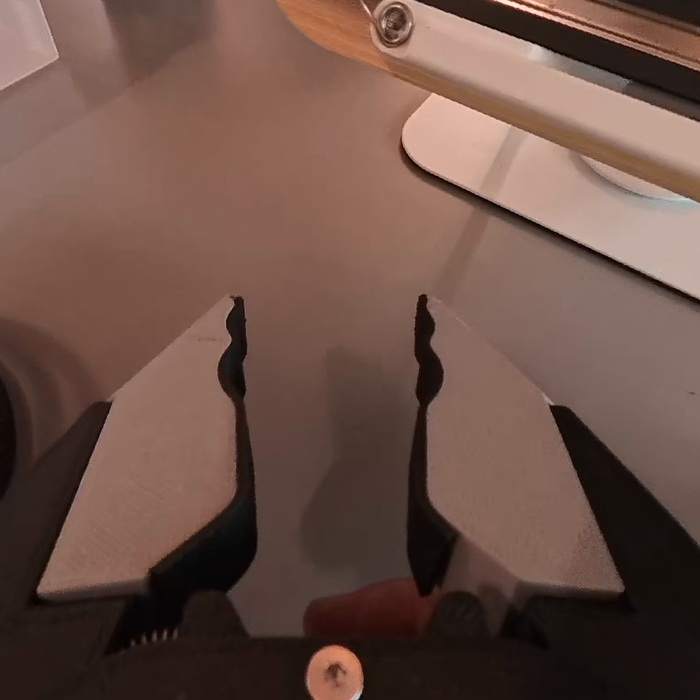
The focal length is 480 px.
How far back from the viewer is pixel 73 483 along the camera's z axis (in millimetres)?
74

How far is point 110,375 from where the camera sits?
18.4 centimetres

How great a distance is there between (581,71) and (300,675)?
15.5cm

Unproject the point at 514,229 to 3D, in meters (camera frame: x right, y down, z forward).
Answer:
(0.078, -0.058, 0.233)

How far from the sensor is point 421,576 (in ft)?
0.26

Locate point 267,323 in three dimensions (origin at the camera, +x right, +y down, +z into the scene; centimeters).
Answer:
(-3.5, -1.1, 20.0)

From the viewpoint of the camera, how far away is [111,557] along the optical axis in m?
0.06

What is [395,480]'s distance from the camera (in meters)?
0.17

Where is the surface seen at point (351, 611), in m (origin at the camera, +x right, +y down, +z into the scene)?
(0.000, 0.081, 0.151)

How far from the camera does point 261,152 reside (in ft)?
0.81

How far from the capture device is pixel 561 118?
13.4cm

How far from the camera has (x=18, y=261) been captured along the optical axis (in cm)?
20.7

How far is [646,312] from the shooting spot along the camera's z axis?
214mm
